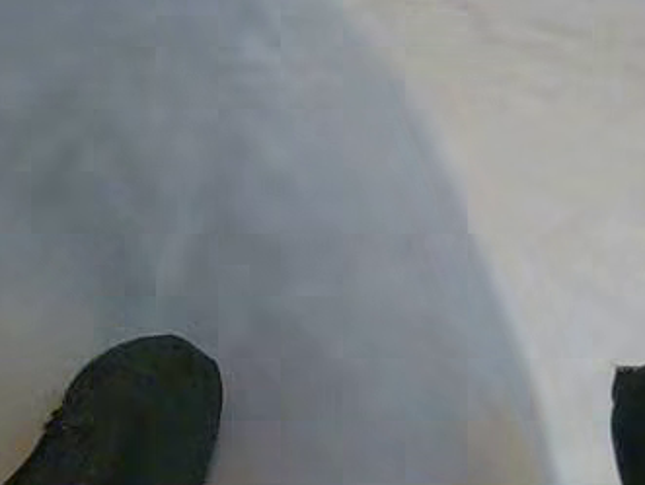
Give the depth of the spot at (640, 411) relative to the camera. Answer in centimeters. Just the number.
9.1
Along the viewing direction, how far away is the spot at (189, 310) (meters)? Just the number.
0.122
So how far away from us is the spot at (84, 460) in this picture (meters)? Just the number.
0.070
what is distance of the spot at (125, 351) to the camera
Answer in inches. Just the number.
3.7
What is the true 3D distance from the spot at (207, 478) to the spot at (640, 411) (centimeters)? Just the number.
5.2
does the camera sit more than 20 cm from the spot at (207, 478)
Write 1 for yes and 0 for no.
0
